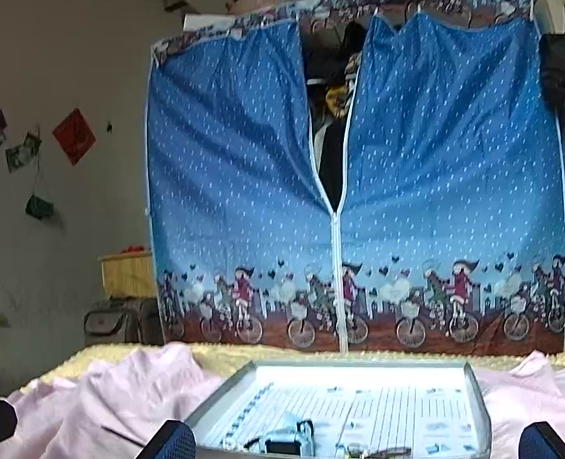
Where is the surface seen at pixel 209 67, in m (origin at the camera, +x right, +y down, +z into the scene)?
(-0.312, -0.660, 1.451)

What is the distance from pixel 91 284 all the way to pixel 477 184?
247.3 centimetres

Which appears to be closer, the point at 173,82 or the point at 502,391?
the point at 502,391

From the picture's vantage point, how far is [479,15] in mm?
1148

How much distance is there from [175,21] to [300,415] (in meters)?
4.186

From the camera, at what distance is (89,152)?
262.3cm

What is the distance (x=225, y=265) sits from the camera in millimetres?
1379

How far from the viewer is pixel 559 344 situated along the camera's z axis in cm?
103.2

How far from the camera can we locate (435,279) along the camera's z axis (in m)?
1.117

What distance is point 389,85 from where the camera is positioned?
1.190 m

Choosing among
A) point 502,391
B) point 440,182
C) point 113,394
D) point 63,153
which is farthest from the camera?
point 63,153

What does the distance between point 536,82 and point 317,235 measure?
93.1 cm

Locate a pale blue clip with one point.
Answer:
(295, 435)

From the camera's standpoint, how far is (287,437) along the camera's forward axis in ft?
1.155

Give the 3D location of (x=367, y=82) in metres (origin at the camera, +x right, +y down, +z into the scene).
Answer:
(0.260, -0.507, 1.223)

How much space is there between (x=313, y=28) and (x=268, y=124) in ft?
1.434

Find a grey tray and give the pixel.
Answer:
[480,423]

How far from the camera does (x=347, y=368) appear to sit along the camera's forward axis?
56.1 cm
